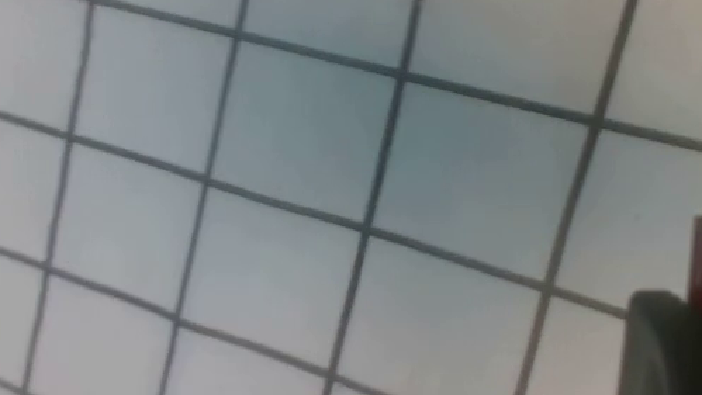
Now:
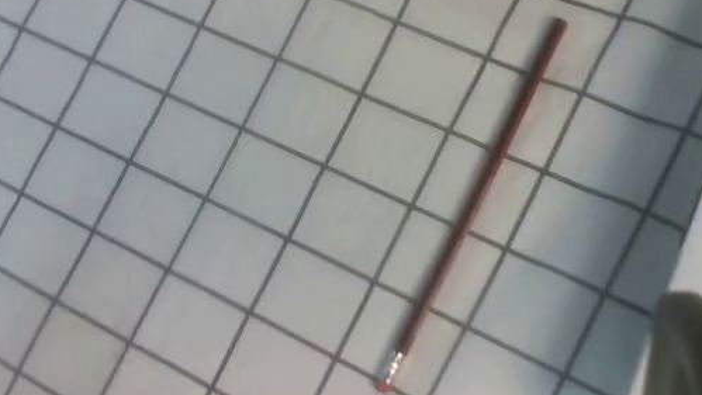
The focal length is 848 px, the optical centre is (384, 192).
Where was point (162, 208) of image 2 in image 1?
out of view
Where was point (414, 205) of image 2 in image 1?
out of view
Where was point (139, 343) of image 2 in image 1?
out of view
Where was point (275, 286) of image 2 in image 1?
out of view
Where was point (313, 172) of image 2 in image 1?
[317, 387]
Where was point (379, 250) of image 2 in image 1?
out of view
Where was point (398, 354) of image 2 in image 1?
out of view
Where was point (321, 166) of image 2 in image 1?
[329, 374]
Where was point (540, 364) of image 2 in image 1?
out of view
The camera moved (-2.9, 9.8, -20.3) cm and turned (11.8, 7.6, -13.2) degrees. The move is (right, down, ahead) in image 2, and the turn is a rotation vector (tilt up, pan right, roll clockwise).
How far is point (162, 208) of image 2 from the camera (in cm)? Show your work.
In image 1: out of view, so can't triangulate
Estimated depth ≈ 42.7 cm
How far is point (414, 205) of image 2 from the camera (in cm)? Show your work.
In image 1: out of view, so can't triangulate
Estimated depth ≈ 39.4 cm
